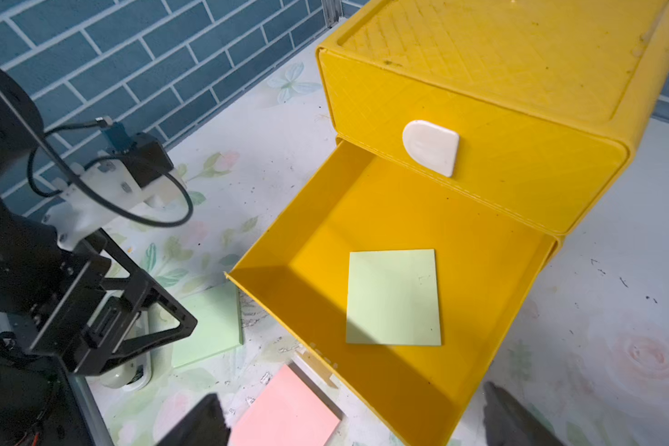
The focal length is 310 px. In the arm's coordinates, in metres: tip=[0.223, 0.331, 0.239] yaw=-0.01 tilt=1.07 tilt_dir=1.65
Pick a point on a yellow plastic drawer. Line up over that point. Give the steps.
Yellow plastic drawer: at (519, 43)
Going straight down, the gripper lands at: (385, 436)
Offset right in the image ≈ 0.101 m
Offset up in the image ≈ 0.175 m
Image right, in the arm's axes = (cos(yaw), sin(yaw)) = (cos(-0.01), sin(-0.01)) = (1.000, -0.010)
Image up, in the arm's axes = (-sin(yaw), cos(yaw)) = (0.010, 1.000)
Move = offset right × image right + offset up × image up = 0.101 × (1.000, -0.010) + 0.175 × (0.010, 1.000) = (0.103, 0.174) m
New position = tip + move = (0.223, 0.331) + (0.103, 0.174) = (0.326, 0.505) m
Length of the move = √(0.103² + 0.174²) = 0.202 m
Lined up before the move (within 0.02 m)? 0.202 ≥ 0.02, so no
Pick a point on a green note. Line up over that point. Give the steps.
Green note: at (392, 278)
Going straight down, the gripper lands at: (385, 436)
Offset right in the image ≈ 0.017 m
Offset up in the image ≈ 0.106 m
Image right, in the arm's axes = (cos(yaw), sin(yaw)) = (cos(-0.01), sin(-0.01)) = (1.000, -0.010)
Image up, in the arm's axes = (-sin(yaw), cos(yaw)) = (0.010, 1.000)
Move = offset right × image right + offset up × image up = 0.017 × (1.000, -0.010) + 0.106 × (0.010, 1.000) = (0.018, 0.106) m
New position = tip + move = (0.223, 0.331) + (0.018, 0.106) = (0.241, 0.437) m
Length of the move = √(0.018² + 0.106²) = 0.108 m
Lined up before the move (within 0.02 m)? 0.108 ≥ 0.02, so no
